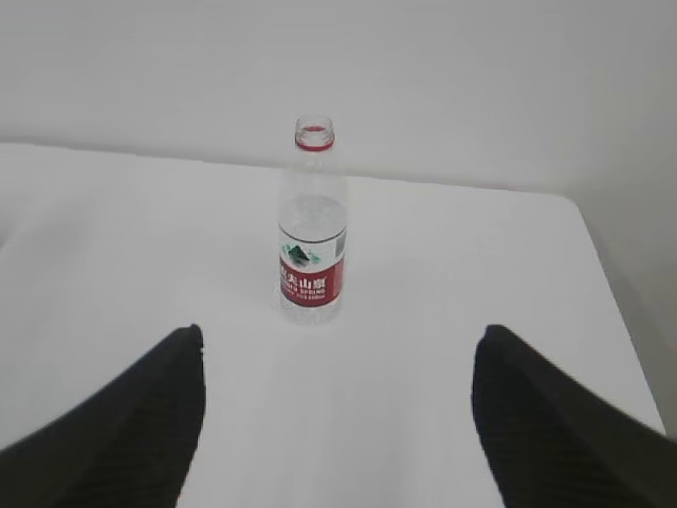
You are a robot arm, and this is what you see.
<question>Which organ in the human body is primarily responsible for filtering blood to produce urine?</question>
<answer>The kidney</answer>
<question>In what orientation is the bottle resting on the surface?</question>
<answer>Standing upright</answer>
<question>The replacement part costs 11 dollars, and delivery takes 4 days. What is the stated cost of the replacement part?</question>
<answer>11 dollars</answer>
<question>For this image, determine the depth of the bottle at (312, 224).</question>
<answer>43.8cm.</answer>
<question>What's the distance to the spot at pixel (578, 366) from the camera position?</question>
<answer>50.6cm.</answer>
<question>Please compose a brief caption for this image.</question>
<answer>A clear bottle with a red and white label on a white table, seen between two dark gripper fingers.</answer>
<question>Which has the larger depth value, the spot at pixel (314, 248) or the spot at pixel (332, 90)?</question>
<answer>The spot at pixel (332, 90).</answer>
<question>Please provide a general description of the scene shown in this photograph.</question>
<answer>A clear plastic bottle with a red and white label stands on a plain white surface. Two dark gripper fingers extend into view from the lower left and lower right corners. The background is pale and otherwise uncluttered.</answer>
